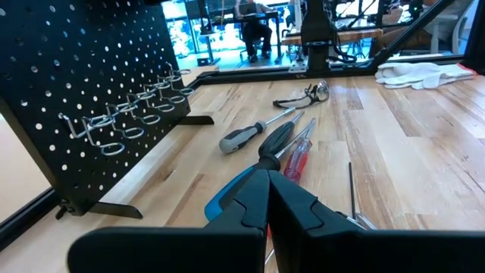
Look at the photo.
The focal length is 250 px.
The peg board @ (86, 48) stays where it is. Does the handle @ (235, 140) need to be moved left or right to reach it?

left

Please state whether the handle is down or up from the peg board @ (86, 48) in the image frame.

down

